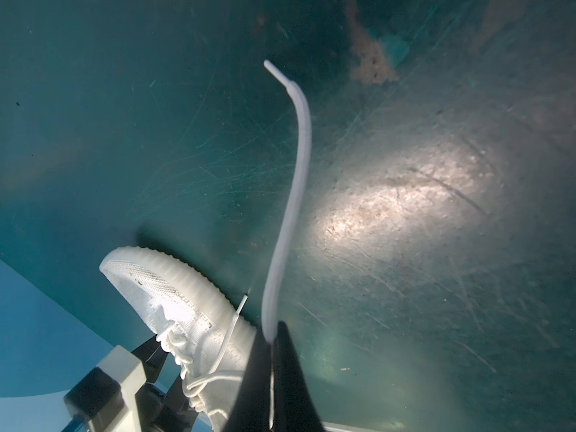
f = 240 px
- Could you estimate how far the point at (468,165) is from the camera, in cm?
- 11.2 centimetres.
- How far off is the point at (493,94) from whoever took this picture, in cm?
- 9.4 centimetres.
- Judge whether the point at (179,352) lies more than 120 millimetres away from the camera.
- Yes.
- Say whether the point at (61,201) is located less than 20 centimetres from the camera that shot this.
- No.
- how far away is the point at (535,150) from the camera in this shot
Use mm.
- 102 millimetres.
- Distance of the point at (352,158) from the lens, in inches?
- 4.9 inches.
